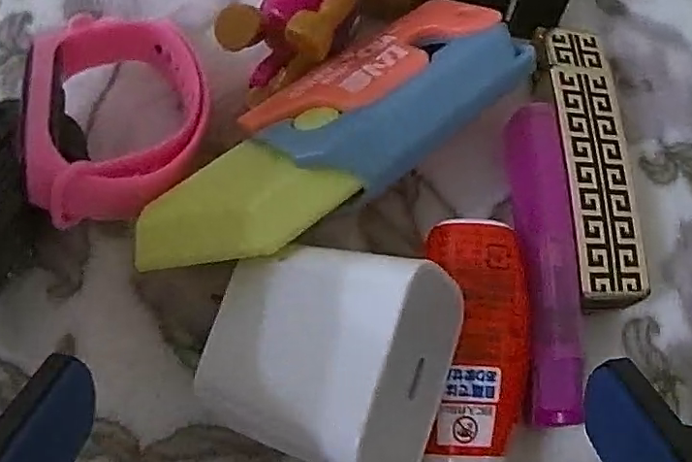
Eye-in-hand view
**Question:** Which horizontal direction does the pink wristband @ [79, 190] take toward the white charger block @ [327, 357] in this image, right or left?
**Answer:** Right.

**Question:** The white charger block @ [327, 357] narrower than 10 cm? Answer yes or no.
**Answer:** Yes.

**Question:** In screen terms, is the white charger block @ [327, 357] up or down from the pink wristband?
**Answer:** Down.

